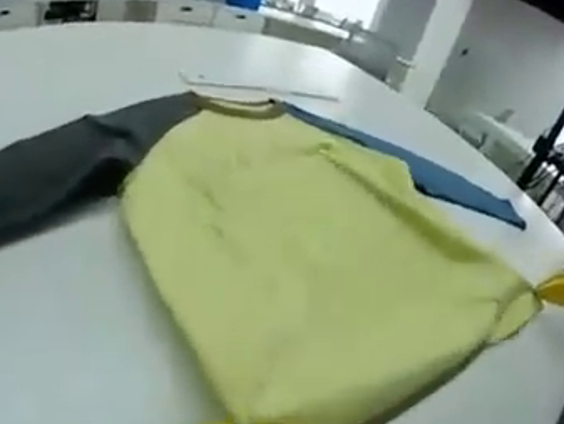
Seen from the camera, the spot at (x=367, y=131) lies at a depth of 0.55 meters.
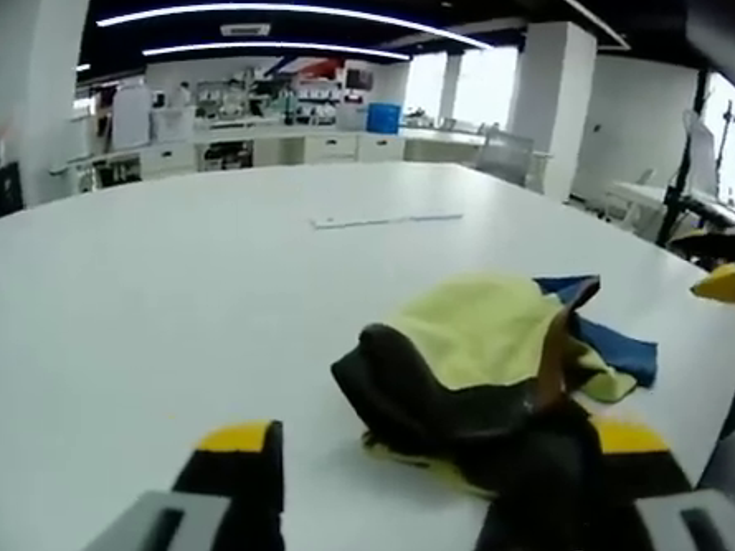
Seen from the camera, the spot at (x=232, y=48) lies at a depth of 5.42 meters.
